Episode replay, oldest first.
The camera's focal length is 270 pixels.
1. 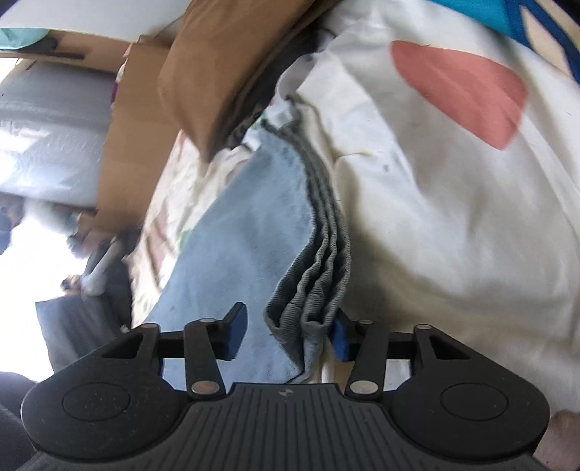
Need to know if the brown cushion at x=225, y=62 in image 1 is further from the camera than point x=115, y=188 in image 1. No.
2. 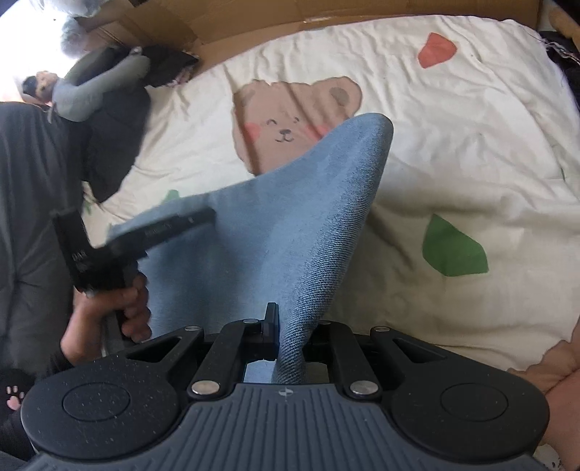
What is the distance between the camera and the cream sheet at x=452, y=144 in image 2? 23.6 centimetres.
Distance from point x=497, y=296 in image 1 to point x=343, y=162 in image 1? 12.9 centimetres.
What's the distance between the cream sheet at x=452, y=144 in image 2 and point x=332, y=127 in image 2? 14.3 centimetres.
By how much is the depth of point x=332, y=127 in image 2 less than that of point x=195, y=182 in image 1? 9.3 centimetres.
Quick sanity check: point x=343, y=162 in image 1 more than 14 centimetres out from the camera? Yes.
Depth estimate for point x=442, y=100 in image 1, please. 11.4 centimetres.
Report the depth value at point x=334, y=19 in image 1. 18.8 centimetres.
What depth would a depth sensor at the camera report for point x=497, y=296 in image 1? 8.9 centimetres.
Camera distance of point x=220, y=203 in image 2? 32.5 centimetres.
